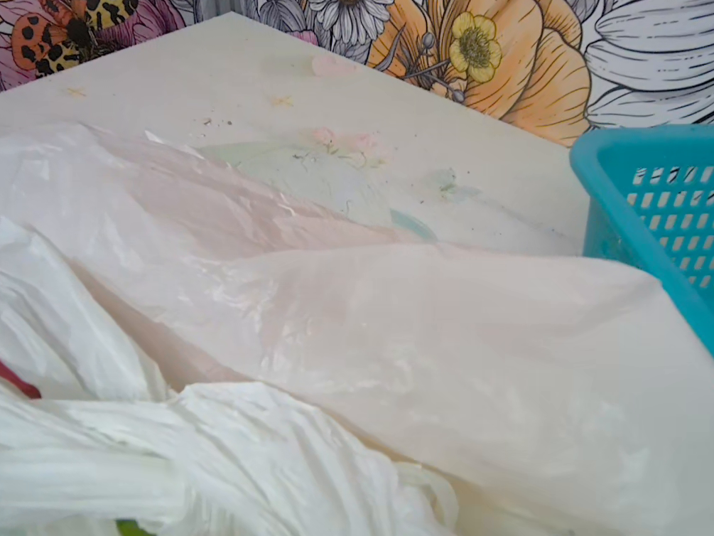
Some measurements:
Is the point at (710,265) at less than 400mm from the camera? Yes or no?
Yes.
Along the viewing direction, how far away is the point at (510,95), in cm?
~50.3cm.
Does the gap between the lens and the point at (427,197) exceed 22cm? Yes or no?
Yes.
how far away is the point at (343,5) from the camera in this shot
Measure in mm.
~574mm.
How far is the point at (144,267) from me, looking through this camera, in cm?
~15.4cm.
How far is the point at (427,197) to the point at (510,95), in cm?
~18.9cm.
